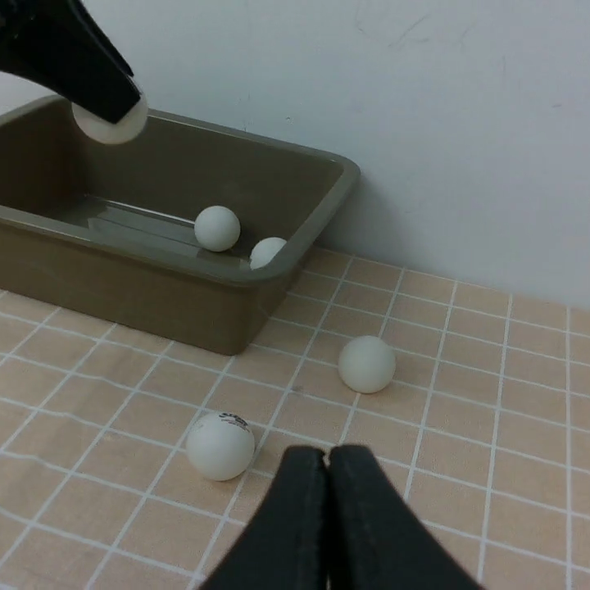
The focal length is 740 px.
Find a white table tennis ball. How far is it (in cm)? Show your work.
Pixel: (219, 445)
Edges: (186, 446), (254, 446)
Span in pixels = 254 − 186 = 68 px
Physical span ≈ 3.9 cm
Distance from the camera = focal length × physical span ÷ span in pixels = 740 × 3.9 ÷ 68 = 42.4 cm
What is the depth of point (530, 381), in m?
0.559
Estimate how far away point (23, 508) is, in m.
0.416
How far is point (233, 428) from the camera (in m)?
0.429
